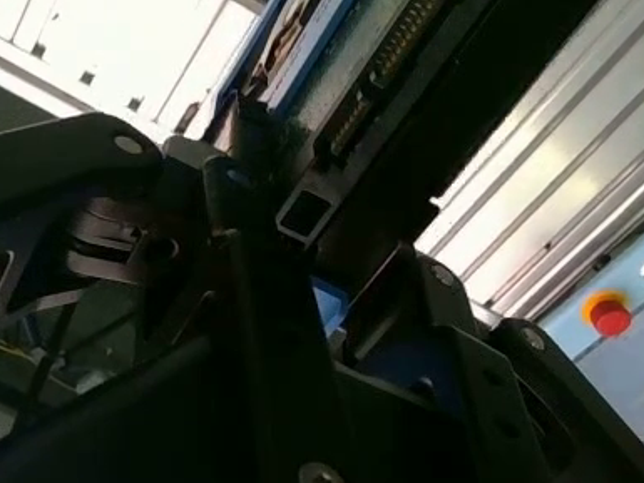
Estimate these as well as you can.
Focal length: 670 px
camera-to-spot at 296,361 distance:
3.1 in
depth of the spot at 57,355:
53.6 in
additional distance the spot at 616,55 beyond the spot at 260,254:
15.8 in
